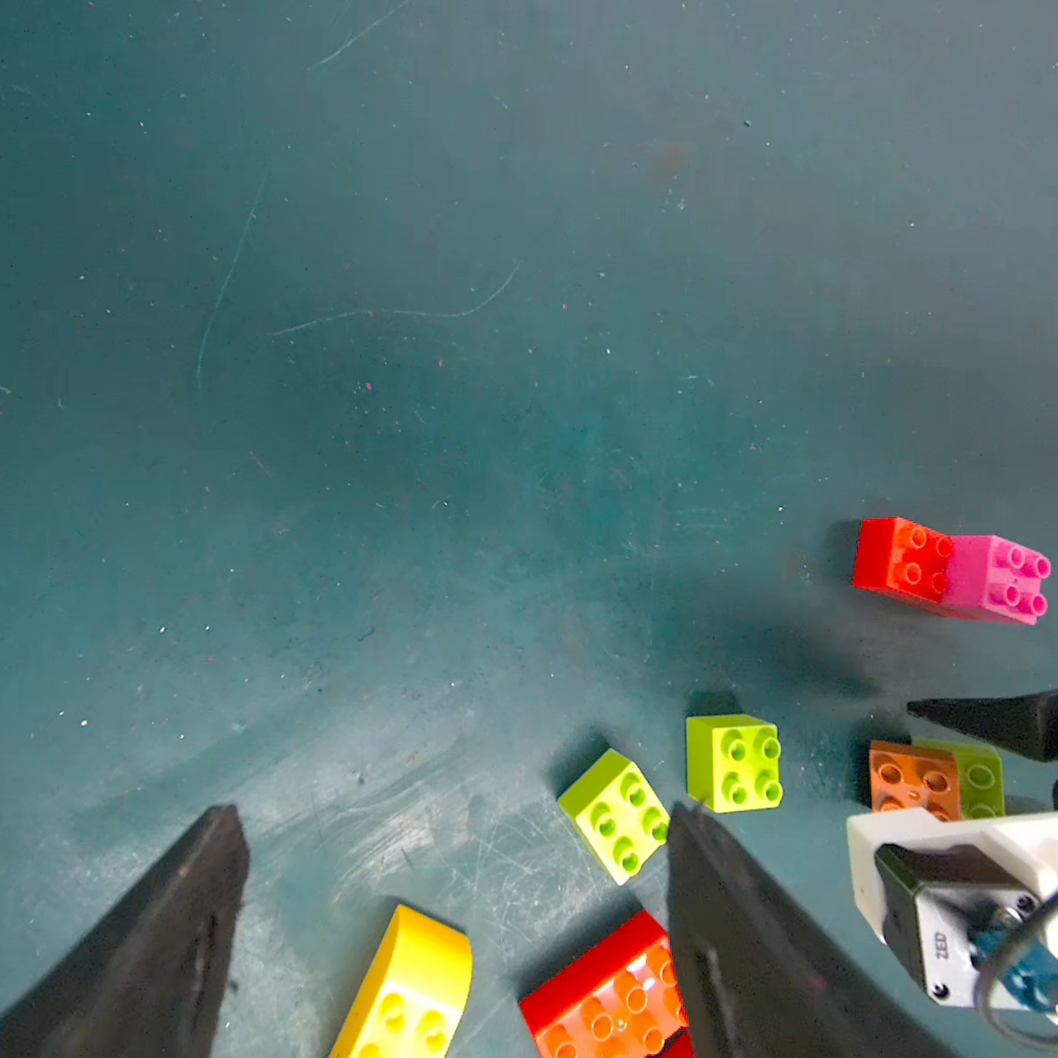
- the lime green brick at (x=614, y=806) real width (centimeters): 3
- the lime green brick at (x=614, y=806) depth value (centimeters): 23
